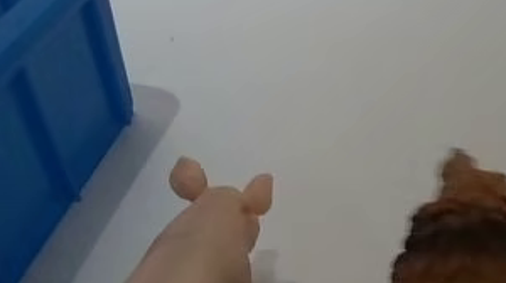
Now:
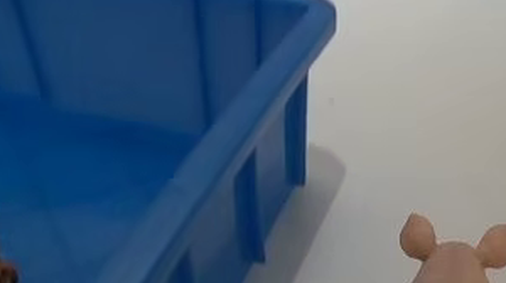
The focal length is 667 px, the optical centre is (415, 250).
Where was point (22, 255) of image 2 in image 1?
out of view
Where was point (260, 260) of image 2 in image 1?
[75, 196]
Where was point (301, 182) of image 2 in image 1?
[127, 121]
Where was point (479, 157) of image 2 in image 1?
[321, 82]
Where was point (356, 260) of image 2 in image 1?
hidden
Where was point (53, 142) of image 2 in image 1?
out of view
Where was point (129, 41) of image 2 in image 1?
out of view
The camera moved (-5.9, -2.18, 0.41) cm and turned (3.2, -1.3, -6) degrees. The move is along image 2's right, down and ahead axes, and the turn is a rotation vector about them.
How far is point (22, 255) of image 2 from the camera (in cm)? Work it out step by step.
In image 1: out of view, so can't triangulate
Depth ≈ 23.1 cm
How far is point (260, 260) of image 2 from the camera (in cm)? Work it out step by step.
In image 1: (75, 196)
Lens distortion: small
Without the rotation = (75, 196) rotated by (-3.2, 1.3, 6) degrees = (101, 200)
Shift in x = 101 - 260 = -159 px
Pixels from centre = 101 - 415 = -314 px
Depth = (focal length · move right - pixels from centre · move ahead) / shift = (667 · (-5.9) - (-314) · 0.41) / (-159) = (-3935.3 - (-128.74)) / (-159) = -3806.56 / (-159) = 23.9 cm
